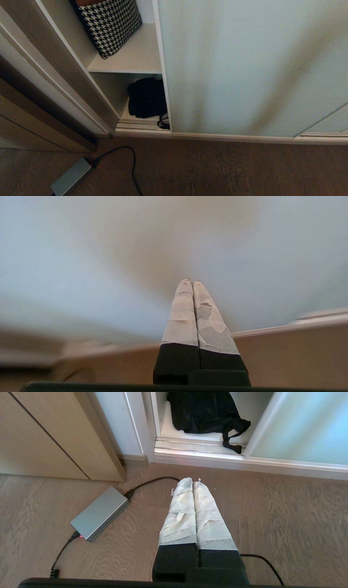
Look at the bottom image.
Any idea how wide the grey power brick seen at <99, 513> is? Give it in m. A rough figure will do.
Around 0.11 m.
camera to the grey power brick seen at <99, 513> distance pls
Give it in m. A rough figure will do.
Around 0.70 m.
longest dimension the grey power brick seen at <99, 513>
Give it in m. A rough figure will do.
Around 0.22 m.
the depth at the track seen at <190, 445>? Give it in m. A rough figure will do.
Around 0.82 m.
